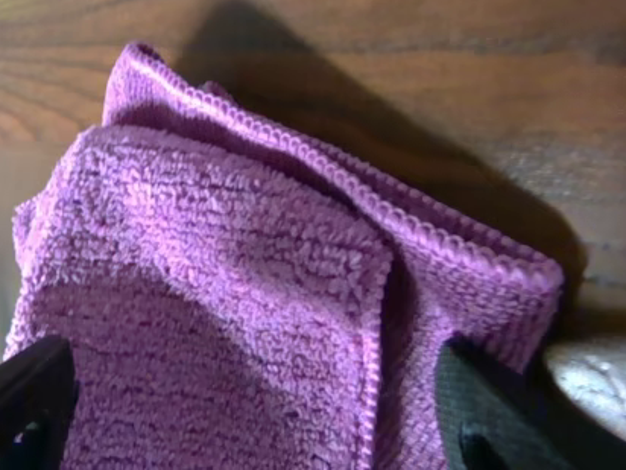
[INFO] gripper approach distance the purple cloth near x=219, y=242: 1.1 inches
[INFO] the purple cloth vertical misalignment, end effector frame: up: 0.5 inches
